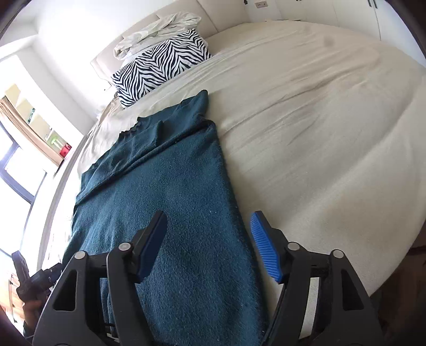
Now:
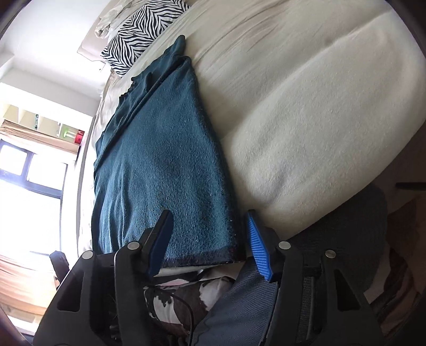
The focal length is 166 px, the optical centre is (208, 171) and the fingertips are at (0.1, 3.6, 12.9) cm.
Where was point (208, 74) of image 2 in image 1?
[240, 157]
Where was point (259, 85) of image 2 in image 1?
[300, 192]
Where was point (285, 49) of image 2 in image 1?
[328, 153]
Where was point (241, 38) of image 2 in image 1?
[280, 122]
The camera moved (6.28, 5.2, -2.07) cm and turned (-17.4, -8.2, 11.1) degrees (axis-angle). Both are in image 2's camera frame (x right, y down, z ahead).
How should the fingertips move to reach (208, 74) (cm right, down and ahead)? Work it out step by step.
In image 1: (240, 157)
Lens distortion: significant, but it mostly cancels in the depth
With the camera's turn undone = (240, 157) rotated by (17.4, 8.2, -11.1) degrees = (260, 92)
Shift in x = 260 - 208 = 52 px
Pixels from centre = 260 - 208 = 52 px
Depth = (focal length × move right - pixels from centre × move ahead) / shift = (166 × 6.28 - 52 × (-2.07)) / 52 = (1042.48 - (-107.64)) / 52 = 1150.12 / 52 = 22.1 cm
Right of the camera ≈ 0.0 cm
Down from the camera ≈ -14.7 cm
From the fingertips = (right, down, depth) - fingertips = (0.0, -14.7, 22.1) - (0.1, 3.6, 12.9) = (-0.1, -18.3, 9.2) cm
Between the fingers? no
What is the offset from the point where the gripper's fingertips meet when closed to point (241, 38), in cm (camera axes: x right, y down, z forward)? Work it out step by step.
In image 1: (280, 122)
Lens distortion: significant, but it mostly cancels in the depth
With the camera's turn undone = (280, 122) rotated by (17.4, 8.2, -11.1) degrees = (307, 32)
Shift in x = 307 - 241 = 66 px
Pixels from centre = 307 - 208 = 99 px
Depth = (focal length × move right - pixels from centre × move ahead) / shift = (166 × 6.28 - 99 × (-2.07)) / 66 = (1042.48 - (-204.93)) / 66 = 1247.41 / 66 = 18.9 cm
Right of the camera ≈ 5.0 cm
Down from the camera ≈ -20.4 cm
From the fingertips = (right, down, depth) - fingertips = (5.0, -20.4, 18.9) - (0.1, 3.6, 12.9) = (4.9, -24.0, 6.0) cm
Between the fingers? no
